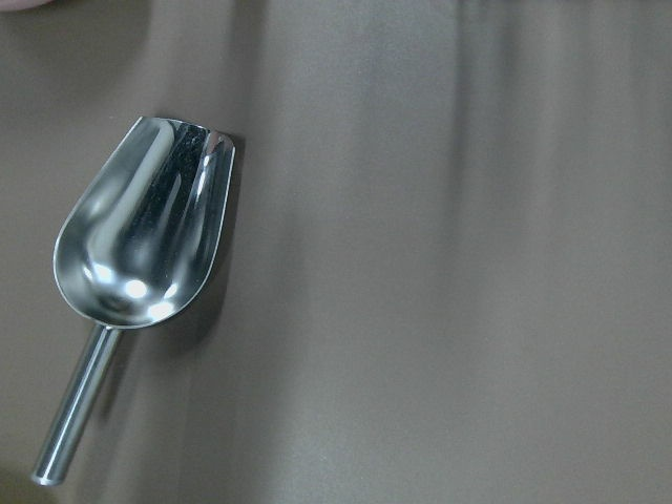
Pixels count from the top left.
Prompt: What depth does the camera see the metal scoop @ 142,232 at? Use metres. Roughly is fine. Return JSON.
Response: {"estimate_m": 0.31}

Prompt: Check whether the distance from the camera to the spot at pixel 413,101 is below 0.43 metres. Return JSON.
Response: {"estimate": true}

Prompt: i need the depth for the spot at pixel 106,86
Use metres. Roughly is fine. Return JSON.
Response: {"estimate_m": 0.35}

